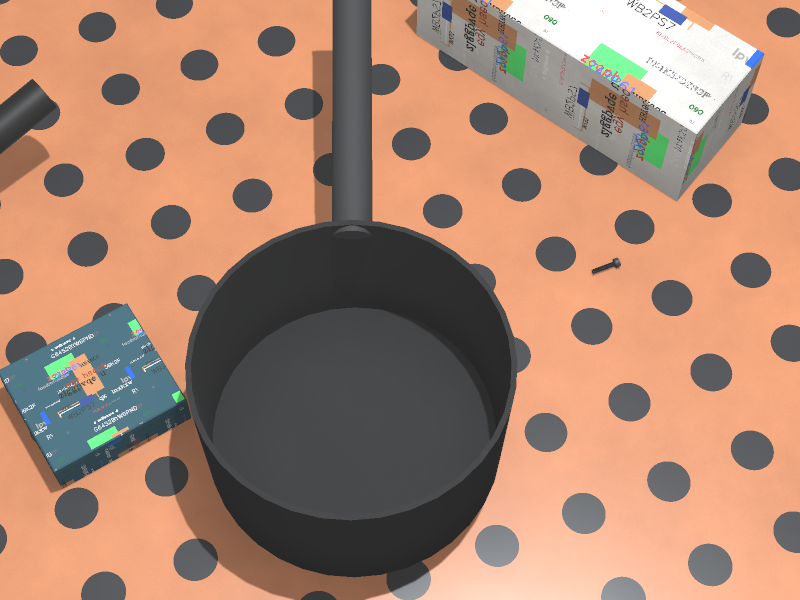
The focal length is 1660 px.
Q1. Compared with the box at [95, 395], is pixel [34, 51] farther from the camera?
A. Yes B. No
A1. A.

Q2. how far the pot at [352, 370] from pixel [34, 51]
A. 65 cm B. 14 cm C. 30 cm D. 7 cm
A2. C.

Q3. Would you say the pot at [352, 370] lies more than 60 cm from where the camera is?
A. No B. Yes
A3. B.

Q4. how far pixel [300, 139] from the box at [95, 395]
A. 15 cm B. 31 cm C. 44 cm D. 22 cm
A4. D.

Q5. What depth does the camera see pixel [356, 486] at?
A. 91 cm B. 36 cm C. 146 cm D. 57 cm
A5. A.

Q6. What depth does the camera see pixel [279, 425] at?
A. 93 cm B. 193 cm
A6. A.

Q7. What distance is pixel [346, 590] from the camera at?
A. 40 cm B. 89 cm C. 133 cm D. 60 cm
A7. B.

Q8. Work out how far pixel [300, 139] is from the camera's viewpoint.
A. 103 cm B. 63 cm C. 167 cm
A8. A.

